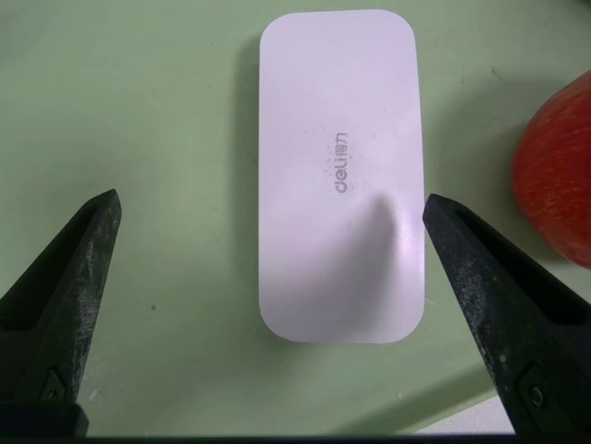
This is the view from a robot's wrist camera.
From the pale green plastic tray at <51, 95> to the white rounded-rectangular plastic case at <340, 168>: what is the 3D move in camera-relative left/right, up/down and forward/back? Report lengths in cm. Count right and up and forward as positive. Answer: +12.9, -4.2, -5.0
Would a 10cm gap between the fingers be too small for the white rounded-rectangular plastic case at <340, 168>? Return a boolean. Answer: false
